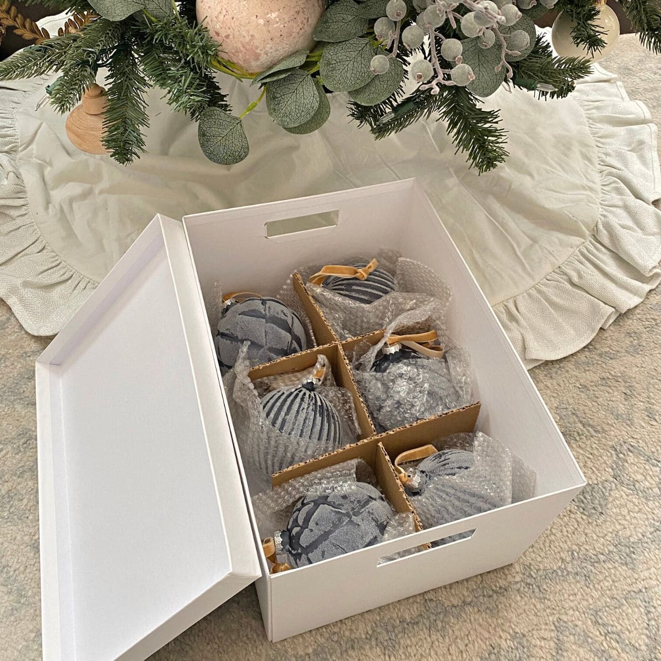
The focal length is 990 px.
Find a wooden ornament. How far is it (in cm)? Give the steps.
Pixel: (88, 122)
Edges: (84, 151), (95, 82)
Size in pixels = √((95 - 84)² + (151 - 82)²) = 70 px
True size ≈ 7.4 cm
Depth = focal length × true size / size in pixels = 990 × 7.4 / 70 = 104.7 cm
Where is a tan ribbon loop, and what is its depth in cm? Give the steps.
Pixel: (342, 272)
Edges: (307, 278), (378, 265)
Size in pixels = √((378 - 307)² + (278 - 265)²) = 72 px
True size ≈ 8.3 cm
Depth = focal length × true size / size in pixels = 990 × 8.3 / 72 = 114.1 cm
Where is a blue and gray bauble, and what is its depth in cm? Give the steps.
Pixel: (334, 524)
Edges: (275, 549), (386, 502)
Size in pixels = √((386 - 275)² + (549 - 502)²) = 121 px
True size ≈ 11.6 cm
Depth = focal length × true size / size in pixels = 990 × 11.6 / 121 = 94.9 cm
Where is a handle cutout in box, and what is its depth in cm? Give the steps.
Pixel: (426, 546)
Edges: (377, 562), (476, 529)
Size in pixels = √((476 - 377)² + (562 - 529)²) = 104 px
True size ≈ 10.3 cm
Depth = focal length × true size / size in pixels = 990 × 10.3 / 104 = 98.0 cm
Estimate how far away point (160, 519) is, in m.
0.899
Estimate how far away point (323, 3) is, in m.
0.926
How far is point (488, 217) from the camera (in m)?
1.331
